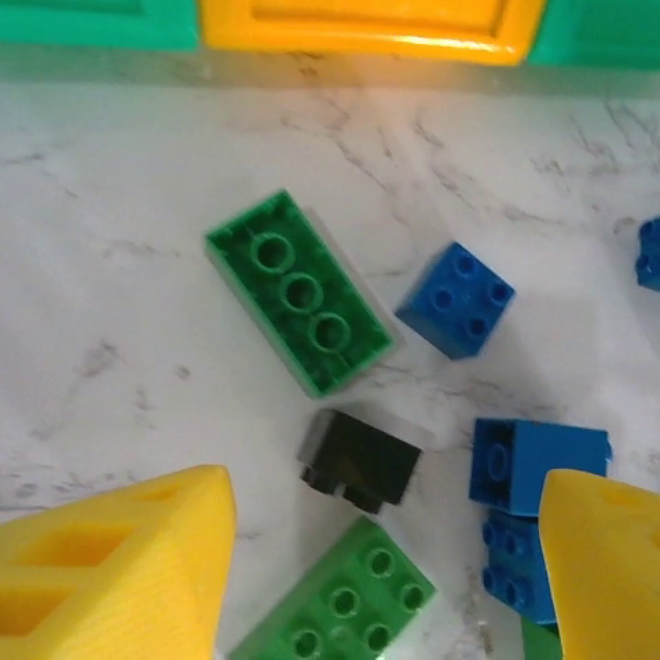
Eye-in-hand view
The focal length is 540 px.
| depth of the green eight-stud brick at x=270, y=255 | 18 cm |
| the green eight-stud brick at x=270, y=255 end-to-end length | 6 cm |
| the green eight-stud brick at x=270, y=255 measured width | 3 cm |
